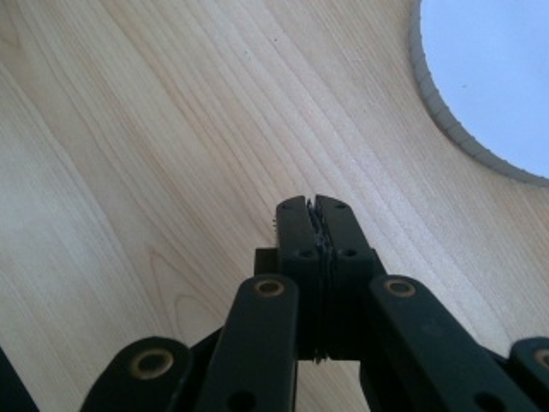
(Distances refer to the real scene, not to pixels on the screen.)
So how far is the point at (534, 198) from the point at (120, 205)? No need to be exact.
23 cm
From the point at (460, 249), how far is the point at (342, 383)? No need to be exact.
10 cm
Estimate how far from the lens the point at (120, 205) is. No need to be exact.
21 cm
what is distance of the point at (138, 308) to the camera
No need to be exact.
21 cm
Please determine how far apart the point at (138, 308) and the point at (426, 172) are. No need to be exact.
17 cm
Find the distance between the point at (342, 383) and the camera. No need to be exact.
20 cm
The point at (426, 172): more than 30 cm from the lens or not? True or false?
false
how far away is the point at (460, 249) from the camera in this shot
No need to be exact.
20 cm
